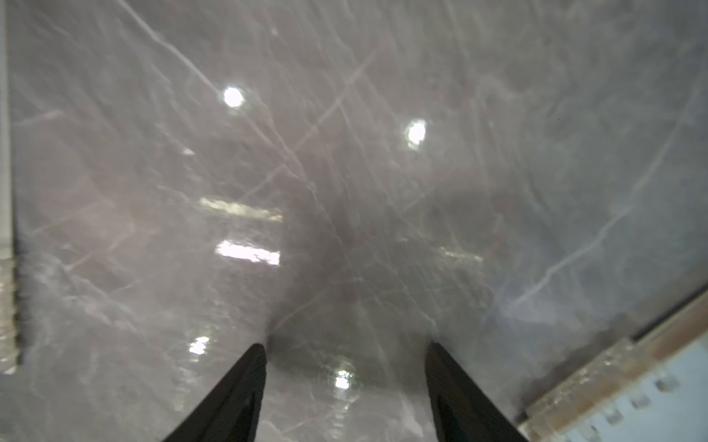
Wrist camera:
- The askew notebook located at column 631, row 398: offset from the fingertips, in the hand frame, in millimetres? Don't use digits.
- right ninety-nine millimetres, down four millimetres, back ten millimetres
